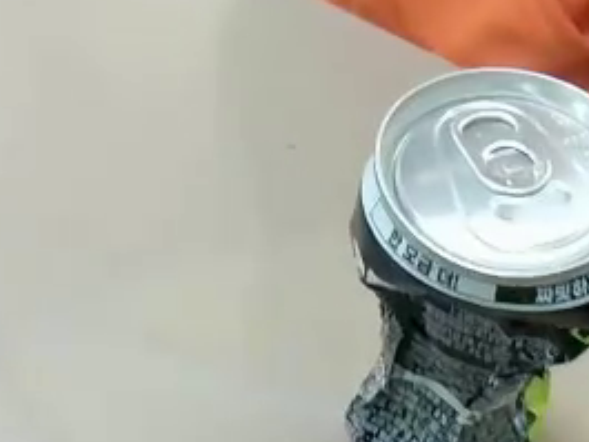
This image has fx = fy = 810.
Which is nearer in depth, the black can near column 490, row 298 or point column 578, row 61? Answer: black can near column 490, row 298
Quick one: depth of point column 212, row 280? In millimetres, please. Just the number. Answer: 307
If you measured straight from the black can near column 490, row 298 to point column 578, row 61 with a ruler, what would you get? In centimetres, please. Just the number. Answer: 36.3
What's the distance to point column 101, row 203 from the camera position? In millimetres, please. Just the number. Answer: 343
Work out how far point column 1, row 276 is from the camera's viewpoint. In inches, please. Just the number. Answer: 12.5
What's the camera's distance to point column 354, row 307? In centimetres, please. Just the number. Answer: 29.3
